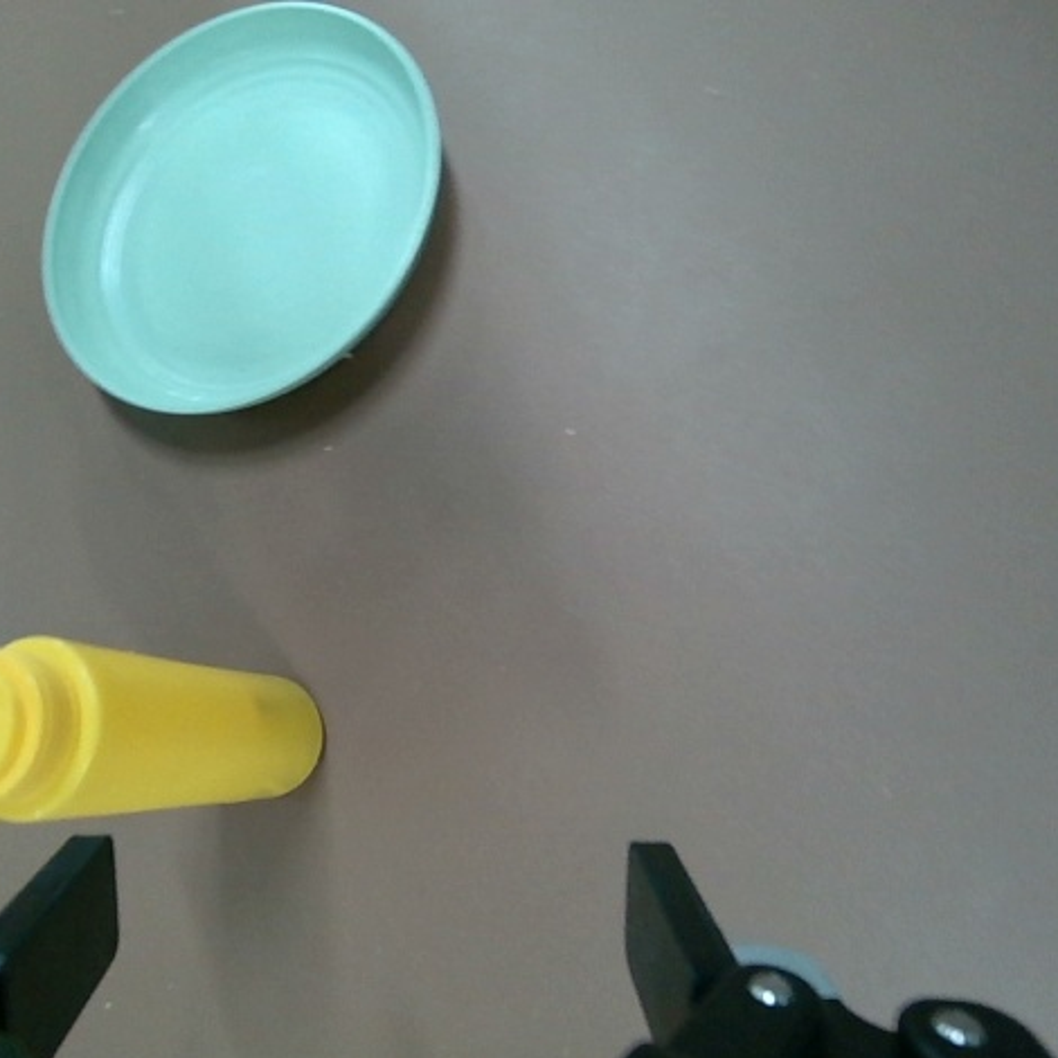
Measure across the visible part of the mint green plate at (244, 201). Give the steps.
Real size ≈ 19.7 cm
Edges: (81, 369), (403, 48)
Size in pixels = √((403 - 81)² + (369 - 48)²) = 455 px
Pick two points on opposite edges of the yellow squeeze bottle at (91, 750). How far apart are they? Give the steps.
Real size ≈ 4.6 cm
Edges: (81, 644), (98, 814)
Size in pixels = √((98 - 81)² + (814 - 644)²) = 171 px
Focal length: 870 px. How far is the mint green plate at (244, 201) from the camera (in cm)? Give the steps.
Distance = focal length · real size / size in pixels = 870 · 19.7 / 455 = 37.7 cm
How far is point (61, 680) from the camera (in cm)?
22.2
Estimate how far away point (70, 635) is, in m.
0.395
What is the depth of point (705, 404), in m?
0.322
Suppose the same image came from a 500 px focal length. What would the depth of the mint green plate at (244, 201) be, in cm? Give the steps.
Distance = focal length · real size / size in pixels = 500 · 19.7 / 455 = 21.6 cm
